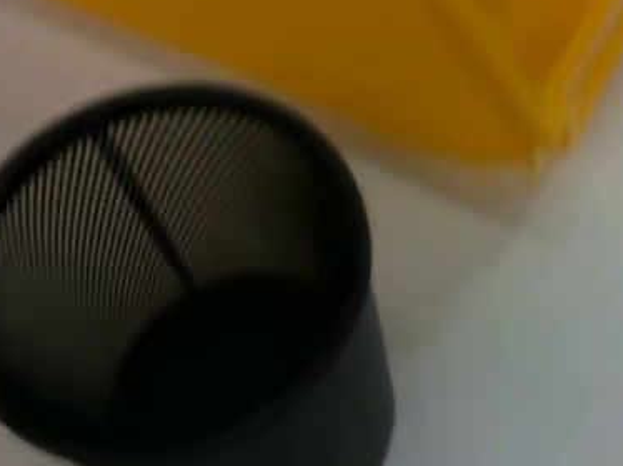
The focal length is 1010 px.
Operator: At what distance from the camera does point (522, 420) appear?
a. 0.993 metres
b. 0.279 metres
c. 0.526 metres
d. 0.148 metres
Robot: b
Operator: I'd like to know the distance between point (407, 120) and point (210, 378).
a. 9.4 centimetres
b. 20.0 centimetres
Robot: a
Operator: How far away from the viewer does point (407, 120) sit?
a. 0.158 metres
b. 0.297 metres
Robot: b
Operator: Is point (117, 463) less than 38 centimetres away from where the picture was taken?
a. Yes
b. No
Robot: a
